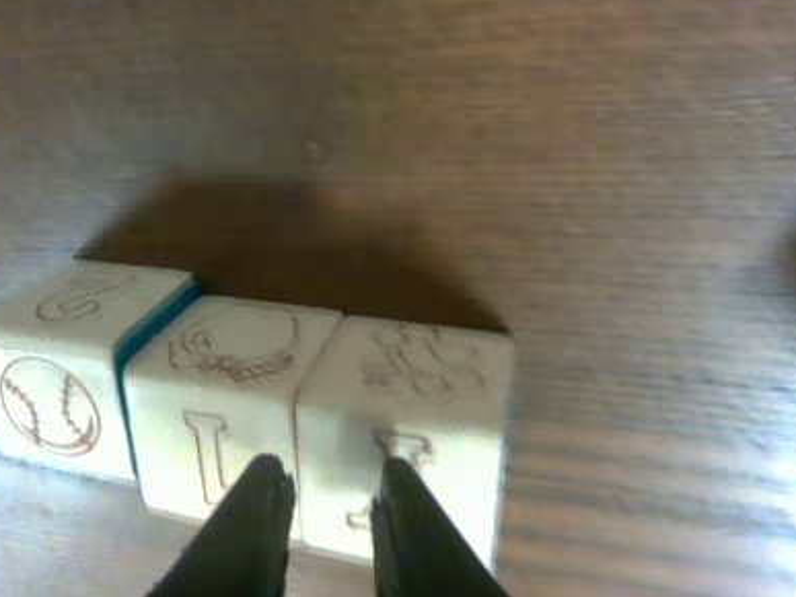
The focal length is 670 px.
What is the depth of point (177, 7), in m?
0.117
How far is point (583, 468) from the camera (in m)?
0.124
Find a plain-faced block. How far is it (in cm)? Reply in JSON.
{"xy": [221, 369], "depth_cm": 10.7}
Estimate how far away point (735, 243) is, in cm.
10.2
